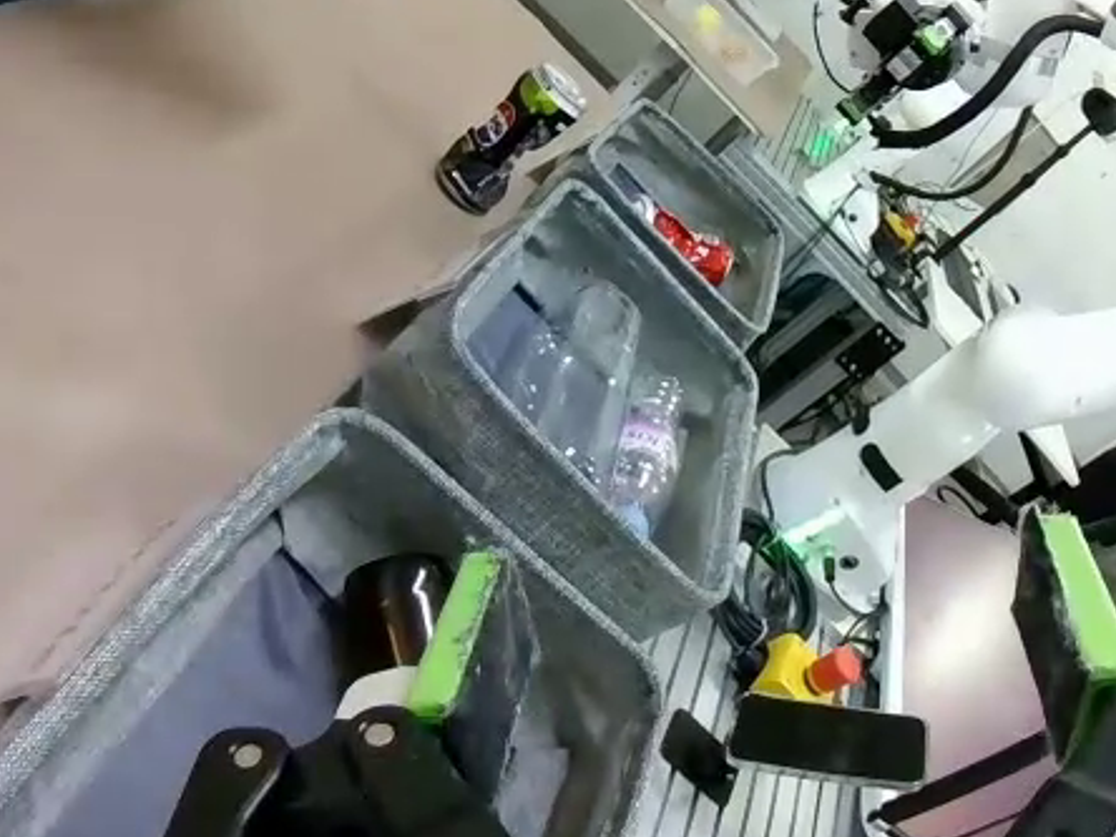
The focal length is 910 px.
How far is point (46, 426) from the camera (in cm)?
36.5
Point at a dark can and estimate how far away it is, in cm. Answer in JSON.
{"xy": [544, 101], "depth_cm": 68.0}
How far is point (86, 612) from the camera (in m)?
0.328
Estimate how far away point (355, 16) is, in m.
0.795
